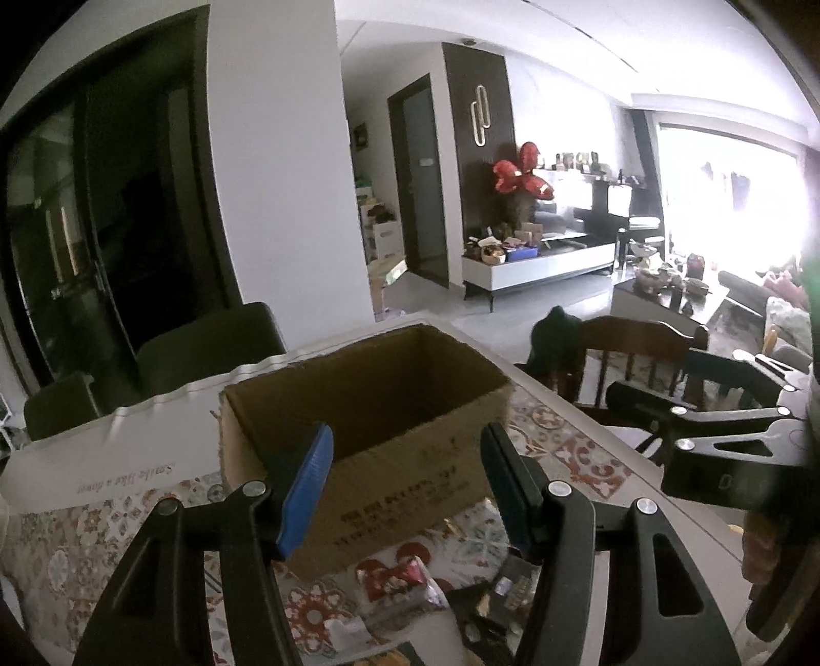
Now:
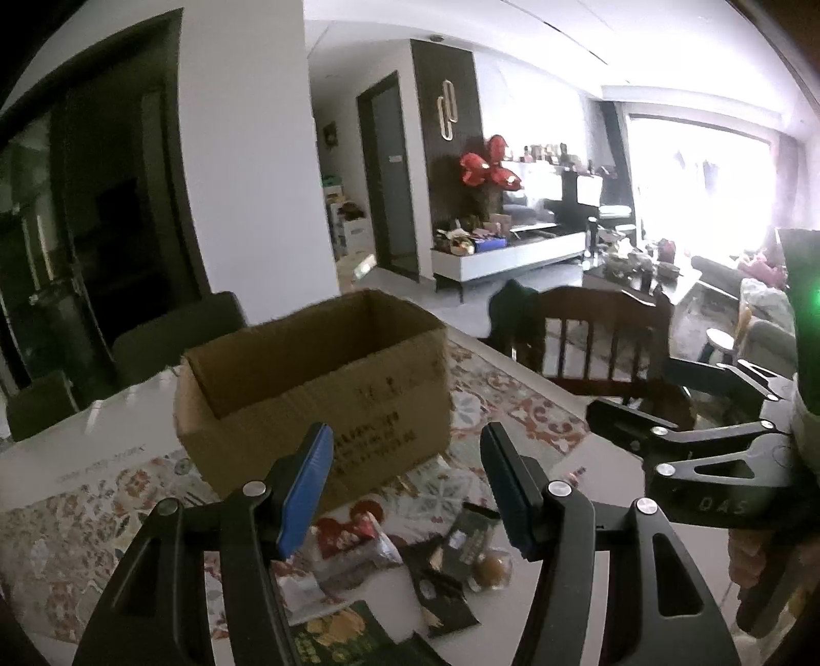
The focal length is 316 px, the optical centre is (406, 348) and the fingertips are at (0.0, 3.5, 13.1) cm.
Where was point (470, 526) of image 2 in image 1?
[515, 573]
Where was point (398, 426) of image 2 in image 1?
[452, 477]
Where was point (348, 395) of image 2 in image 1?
[412, 455]
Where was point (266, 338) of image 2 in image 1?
[312, 376]
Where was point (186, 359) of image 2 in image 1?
[226, 397]
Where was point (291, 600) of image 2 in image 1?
[338, 641]
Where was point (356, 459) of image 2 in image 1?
[410, 509]
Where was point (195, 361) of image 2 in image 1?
[236, 401]
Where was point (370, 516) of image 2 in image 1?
[418, 561]
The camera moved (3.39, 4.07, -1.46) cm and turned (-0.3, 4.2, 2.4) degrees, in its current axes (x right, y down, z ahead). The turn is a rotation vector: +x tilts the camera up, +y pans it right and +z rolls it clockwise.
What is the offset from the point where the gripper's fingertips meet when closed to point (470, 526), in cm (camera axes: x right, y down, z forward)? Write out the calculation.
Match in image 1: (515, 573)
Lens distortion: too large to triangulate
Depth ≈ 23.8 cm
Right of the camera ≈ 5.6 cm
Down from the camera ≈ 15.5 cm
From the fingertips = (right, down, depth) − fingertips = (5.6, 15.5, 23.8) − (0.0, 3.5, 13.1) = (5.6, 12.0, 10.7) cm
If I closed now, would that point be between the fingertips? no
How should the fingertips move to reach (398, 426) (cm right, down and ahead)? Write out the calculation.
Match in image 1: (452, 477)
Lens distortion: too large to triangulate
Depth ≈ 27.0 cm
Right of the camera = (x − centre x) × depth / focal length = (398 − 406) × 27.0 / 316 = -0.7 cm
Down from the camera = (y − centre y) × depth / focal length = (426 − 348) × 27.0 / 316 = 6.7 cm
From the fingertips = (right, down, depth) − fingertips = (-0.7, 6.7, 27.0) − (0.0, 3.5, 13.1) = (-0.7, 3.2, 13.9) cm
If I closed now, would that point be between the fingertips? no
